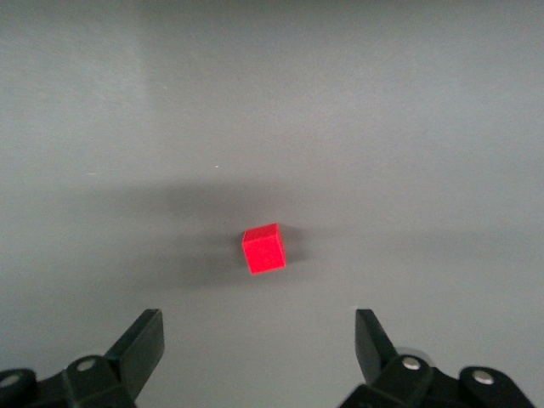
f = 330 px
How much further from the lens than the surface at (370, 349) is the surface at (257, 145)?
Along the optical axis, the surface at (257, 145) is offset behind the surface at (370, 349) by 198mm.

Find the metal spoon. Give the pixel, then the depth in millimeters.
I don't see a metal spoon.

